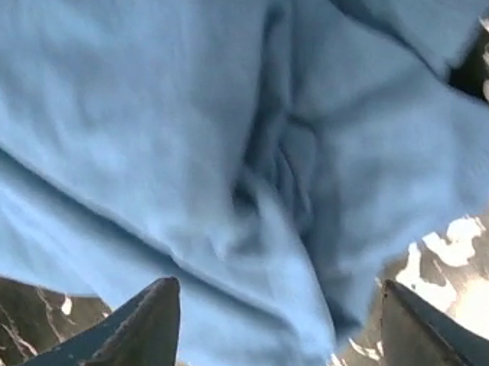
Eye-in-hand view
The remaining forward travel before the fingers are even with the blue cloth near (166, 71) is 5.9 centimetres.
Taken left-right from the claw, the blue cloth near (166, 71) is located 3.2 centimetres to the left.
